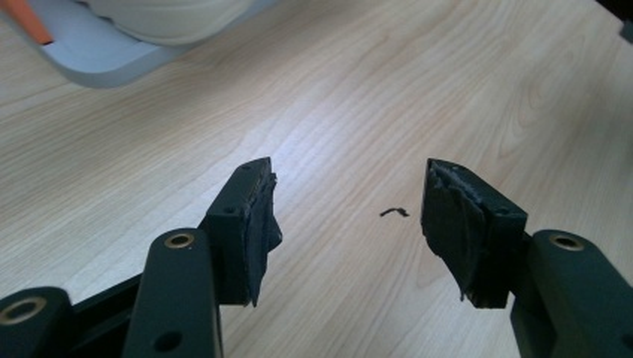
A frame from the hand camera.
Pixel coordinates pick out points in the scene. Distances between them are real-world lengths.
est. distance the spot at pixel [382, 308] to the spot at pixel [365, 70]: 16.4 cm
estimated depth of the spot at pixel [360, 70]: 23.9 cm
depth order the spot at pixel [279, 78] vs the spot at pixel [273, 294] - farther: the spot at pixel [279, 78]
